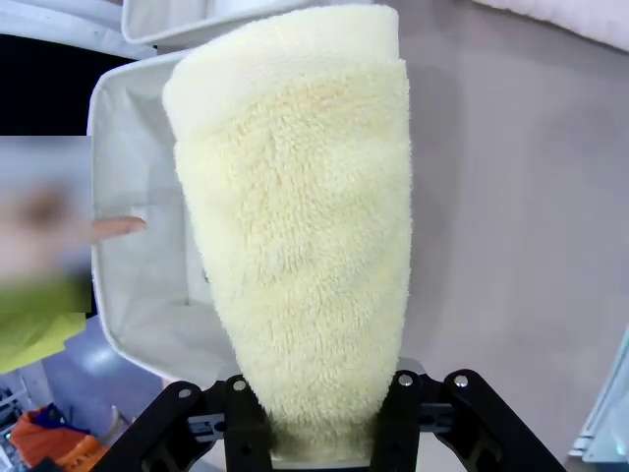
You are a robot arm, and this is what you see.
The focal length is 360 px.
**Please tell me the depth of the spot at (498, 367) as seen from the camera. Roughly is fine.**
32 centimetres.

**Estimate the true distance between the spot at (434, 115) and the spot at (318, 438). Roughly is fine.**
29 centimetres.

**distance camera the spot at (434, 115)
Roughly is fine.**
30 centimetres.

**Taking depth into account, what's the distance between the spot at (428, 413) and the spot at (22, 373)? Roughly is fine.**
436 centimetres.

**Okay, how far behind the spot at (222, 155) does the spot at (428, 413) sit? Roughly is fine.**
2 centimetres.

